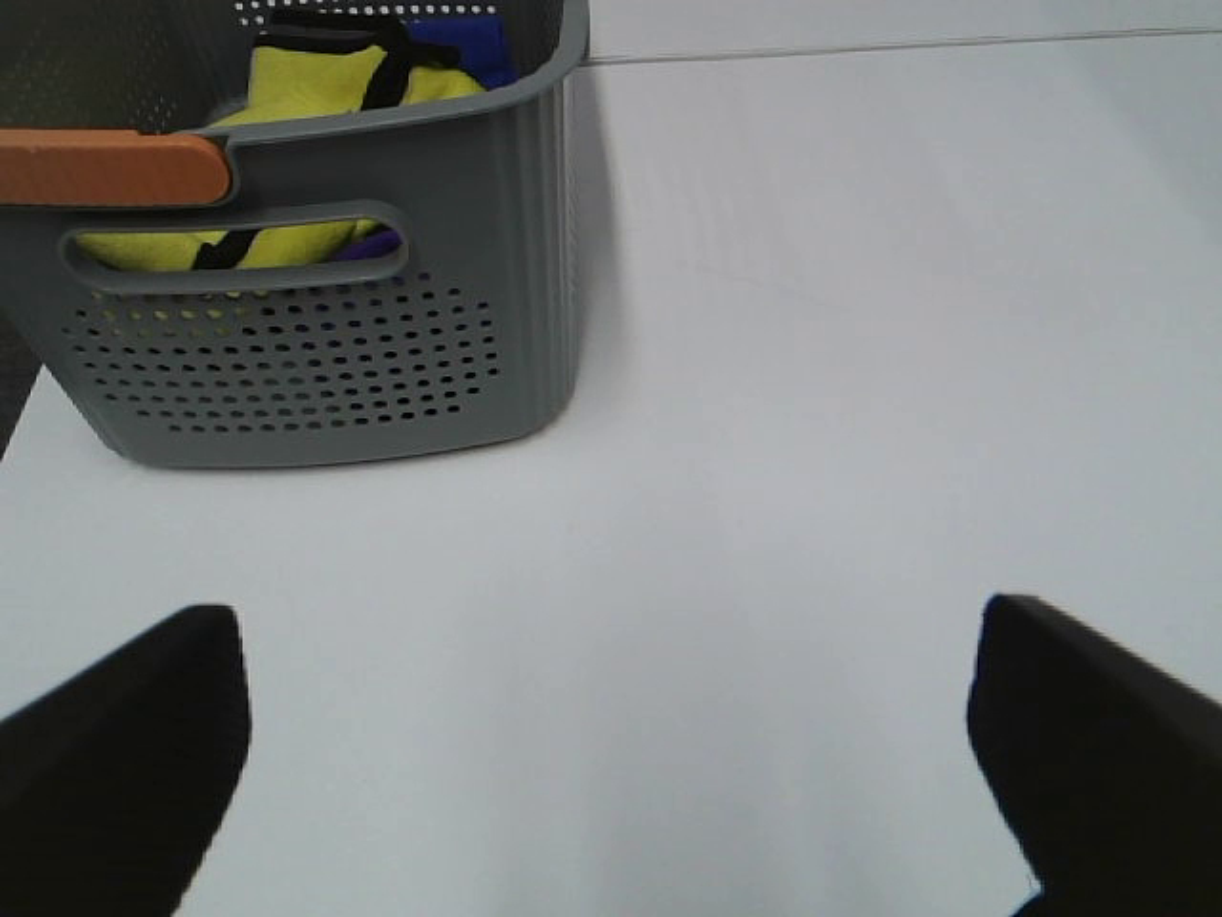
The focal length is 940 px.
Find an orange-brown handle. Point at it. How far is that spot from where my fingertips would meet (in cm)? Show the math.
Where the fingertips would meet: pixel (606, 664), depth: about 12.1 cm
Orange-brown handle: pixel (105, 170), depth: about 28.6 cm
Ahead = object depth - fingertip depth = 28.6 - 12.1 = 16.5 cm
Right of the fingertips: about -15.1 cm
Down from the fingertips: about -10.6 cm
Distance = sqrt(ahead^2 + right^2 + down^2) = sqrt(16.5^2 + (-15.1)^2 + (-10.6)^2) = 24.8 cm
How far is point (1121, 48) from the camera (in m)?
0.637
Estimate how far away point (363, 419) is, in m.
0.403
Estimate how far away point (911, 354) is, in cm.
46.6
